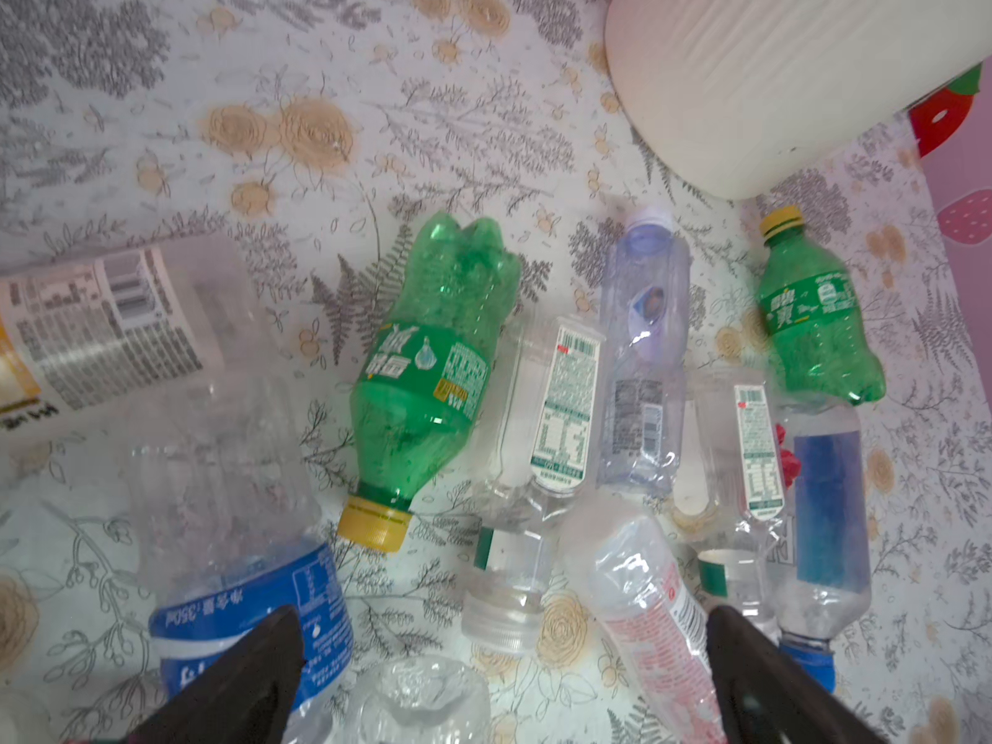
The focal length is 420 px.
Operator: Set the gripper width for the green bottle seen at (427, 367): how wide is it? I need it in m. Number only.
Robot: 0.055
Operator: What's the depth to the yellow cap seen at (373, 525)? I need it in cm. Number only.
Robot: 18.2
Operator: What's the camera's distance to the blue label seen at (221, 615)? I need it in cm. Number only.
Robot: 14.2
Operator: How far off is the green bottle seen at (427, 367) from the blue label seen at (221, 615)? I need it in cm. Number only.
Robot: 11.1
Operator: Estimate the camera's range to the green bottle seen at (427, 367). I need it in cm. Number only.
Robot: 18.6
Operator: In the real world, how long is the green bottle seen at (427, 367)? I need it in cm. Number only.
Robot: 15.8
